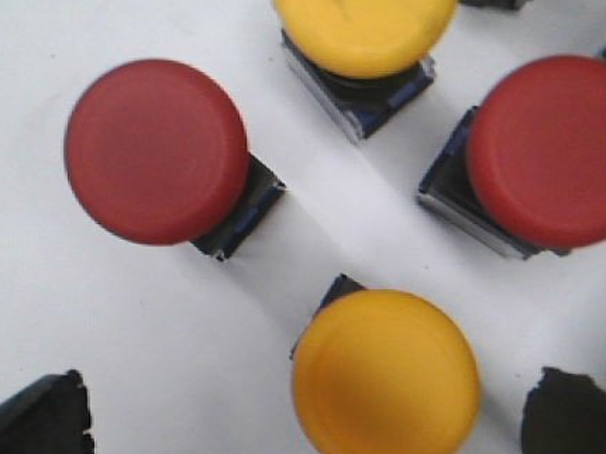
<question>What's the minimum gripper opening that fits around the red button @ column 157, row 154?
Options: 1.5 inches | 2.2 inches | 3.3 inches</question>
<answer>1.5 inches</answer>
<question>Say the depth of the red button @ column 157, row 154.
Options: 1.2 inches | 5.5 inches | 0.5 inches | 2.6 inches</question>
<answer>5.5 inches</answer>
